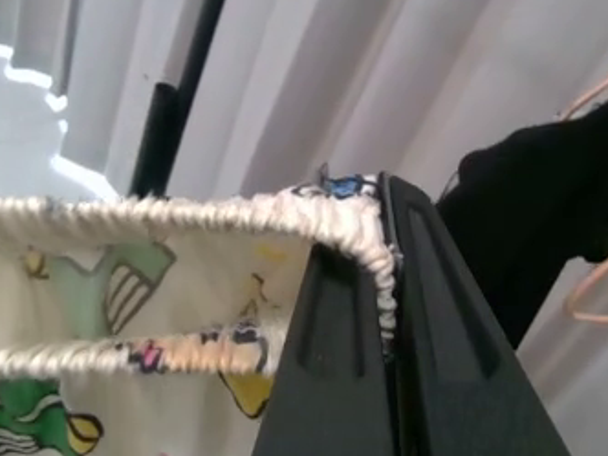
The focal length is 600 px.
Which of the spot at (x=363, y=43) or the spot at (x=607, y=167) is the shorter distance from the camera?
the spot at (x=607, y=167)
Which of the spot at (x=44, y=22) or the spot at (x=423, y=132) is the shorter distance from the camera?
the spot at (x=423, y=132)
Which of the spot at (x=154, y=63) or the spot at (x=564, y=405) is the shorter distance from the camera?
the spot at (x=564, y=405)
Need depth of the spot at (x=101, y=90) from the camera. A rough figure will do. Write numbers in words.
one hundred thirty-nine centimetres
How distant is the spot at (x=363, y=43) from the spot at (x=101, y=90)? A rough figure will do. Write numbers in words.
sixty-eight centimetres
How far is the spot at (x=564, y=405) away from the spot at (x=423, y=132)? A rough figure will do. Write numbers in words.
forty-seven centimetres
